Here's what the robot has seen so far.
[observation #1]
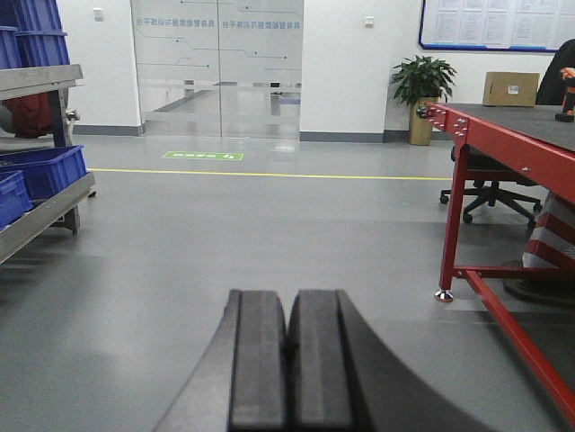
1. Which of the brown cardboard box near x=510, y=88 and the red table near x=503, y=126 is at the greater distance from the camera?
the brown cardboard box
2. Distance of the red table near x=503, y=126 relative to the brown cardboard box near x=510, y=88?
0.6 m
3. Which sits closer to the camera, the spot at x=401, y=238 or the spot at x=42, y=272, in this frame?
the spot at x=42, y=272
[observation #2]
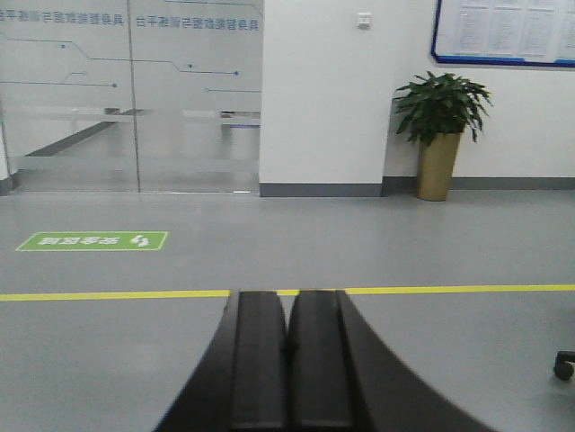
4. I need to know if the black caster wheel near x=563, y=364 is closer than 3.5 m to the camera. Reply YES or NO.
YES
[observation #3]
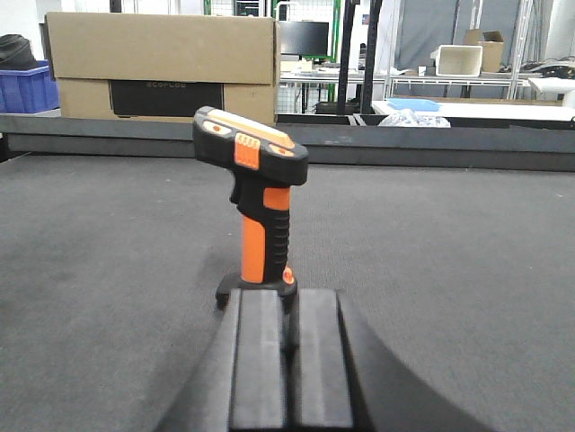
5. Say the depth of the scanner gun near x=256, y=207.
0.4 m
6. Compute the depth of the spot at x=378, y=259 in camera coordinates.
0.5 m
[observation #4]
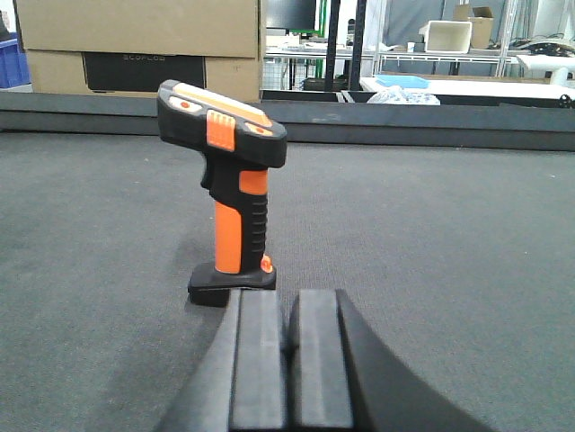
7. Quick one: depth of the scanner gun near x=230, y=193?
0.4 m
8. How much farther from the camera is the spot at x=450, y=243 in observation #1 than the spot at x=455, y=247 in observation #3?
1.3 m
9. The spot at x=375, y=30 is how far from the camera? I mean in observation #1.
4.7 m
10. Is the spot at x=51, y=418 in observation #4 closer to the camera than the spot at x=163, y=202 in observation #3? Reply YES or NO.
YES
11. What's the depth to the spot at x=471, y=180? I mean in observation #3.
0.9 m
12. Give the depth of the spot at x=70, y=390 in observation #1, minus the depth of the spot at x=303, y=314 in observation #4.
1.3 m
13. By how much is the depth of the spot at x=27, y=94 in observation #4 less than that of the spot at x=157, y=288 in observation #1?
1.0 m
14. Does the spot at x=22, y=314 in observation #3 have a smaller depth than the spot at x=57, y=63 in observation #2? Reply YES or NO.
YES
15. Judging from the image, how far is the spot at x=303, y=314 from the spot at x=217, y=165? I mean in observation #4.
0.3 m
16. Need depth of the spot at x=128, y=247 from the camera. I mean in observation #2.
2.4 m
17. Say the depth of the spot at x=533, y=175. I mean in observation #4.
0.8 m
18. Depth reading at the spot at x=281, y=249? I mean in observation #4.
0.5 m
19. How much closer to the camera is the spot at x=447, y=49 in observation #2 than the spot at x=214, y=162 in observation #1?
0.7 m
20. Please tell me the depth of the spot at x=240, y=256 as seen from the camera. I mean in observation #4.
0.4 m
